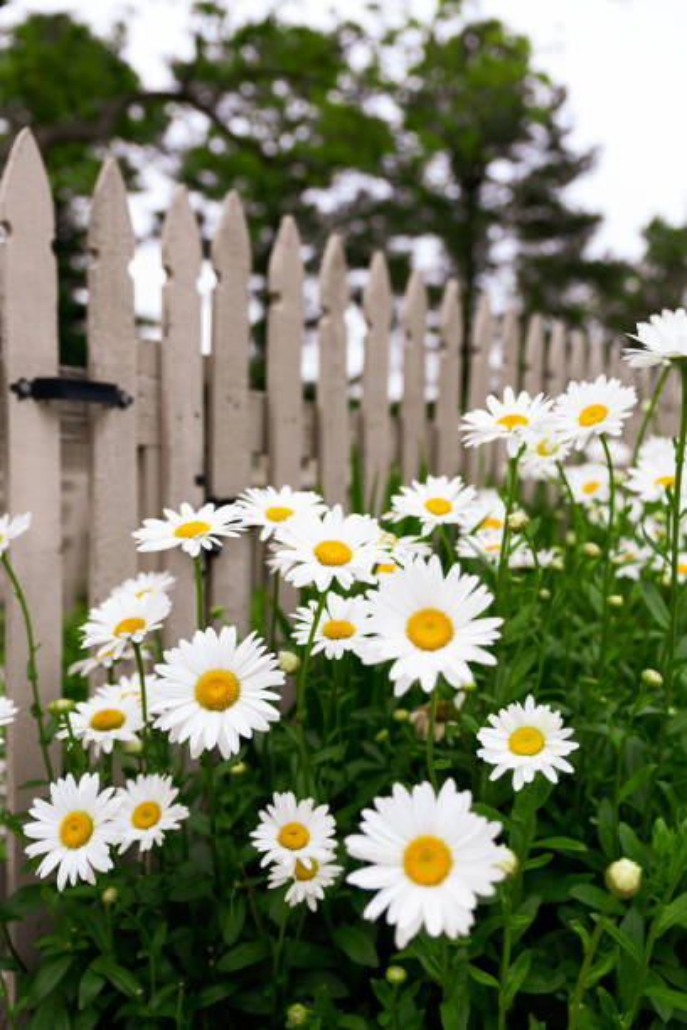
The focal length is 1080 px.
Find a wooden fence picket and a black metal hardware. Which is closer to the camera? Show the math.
Wooden fence picket: pixel (181, 396), depth ≈ 160.6 cm
Black metal hardware: pixel (71, 391), depth ≈ 143.1 cm
Compare the depths: 143.1 < 160.6
Answer: black metal hardware
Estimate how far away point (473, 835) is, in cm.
80.3
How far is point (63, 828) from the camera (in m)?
1.037
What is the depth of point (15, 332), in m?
1.412
